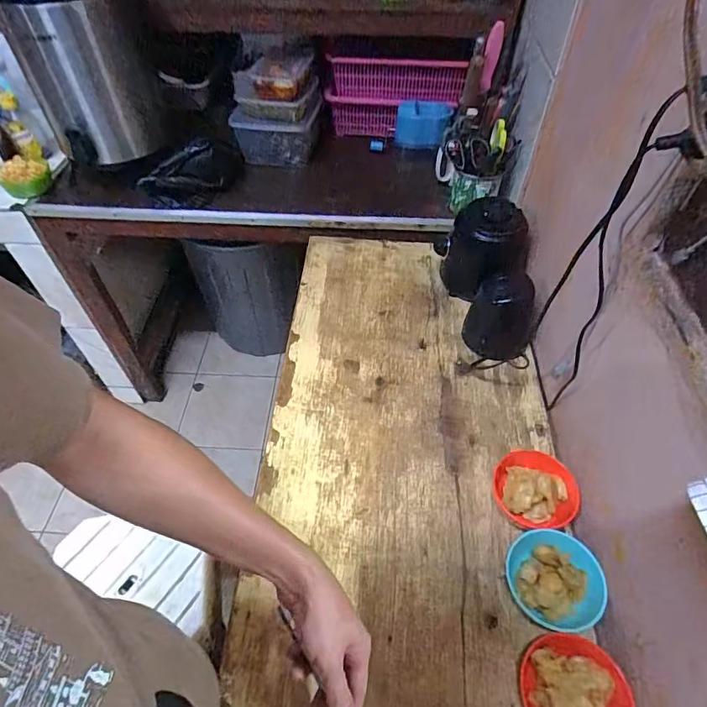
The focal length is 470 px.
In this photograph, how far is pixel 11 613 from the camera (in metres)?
0.218

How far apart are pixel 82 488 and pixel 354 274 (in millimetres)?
694

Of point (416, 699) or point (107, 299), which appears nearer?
point (416, 699)

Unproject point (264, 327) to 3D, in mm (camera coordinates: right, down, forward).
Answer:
(-314, -94, 1667)

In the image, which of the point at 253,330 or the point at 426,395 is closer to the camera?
the point at 426,395

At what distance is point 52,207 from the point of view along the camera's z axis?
1.052 metres

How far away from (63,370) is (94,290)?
97.5 centimetres

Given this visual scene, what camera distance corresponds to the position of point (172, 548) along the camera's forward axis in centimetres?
88.3

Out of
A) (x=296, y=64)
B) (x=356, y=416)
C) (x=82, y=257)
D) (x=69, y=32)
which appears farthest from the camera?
(x=82, y=257)

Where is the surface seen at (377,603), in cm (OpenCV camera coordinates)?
(3.0, 31.2, 58.6)

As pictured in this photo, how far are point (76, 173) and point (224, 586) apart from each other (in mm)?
941

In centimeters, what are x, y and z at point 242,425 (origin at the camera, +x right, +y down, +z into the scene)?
(-38.5, 24.8, 162.4)

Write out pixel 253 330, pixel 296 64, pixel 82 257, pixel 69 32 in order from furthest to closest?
pixel 253 330 > pixel 82 257 > pixel 296 64 > pixel 69 32

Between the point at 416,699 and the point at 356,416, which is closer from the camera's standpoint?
the point at 416,699

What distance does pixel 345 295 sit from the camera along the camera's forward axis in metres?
0.914

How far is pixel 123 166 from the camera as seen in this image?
1.025 m

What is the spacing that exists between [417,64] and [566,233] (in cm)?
58.9

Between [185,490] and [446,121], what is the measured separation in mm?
1002

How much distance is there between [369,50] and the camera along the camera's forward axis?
1078 millimetres

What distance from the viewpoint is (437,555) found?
0.623 metres

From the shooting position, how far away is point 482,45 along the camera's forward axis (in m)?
0.872

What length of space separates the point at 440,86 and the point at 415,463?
2.986 feet

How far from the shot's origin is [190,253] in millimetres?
1514
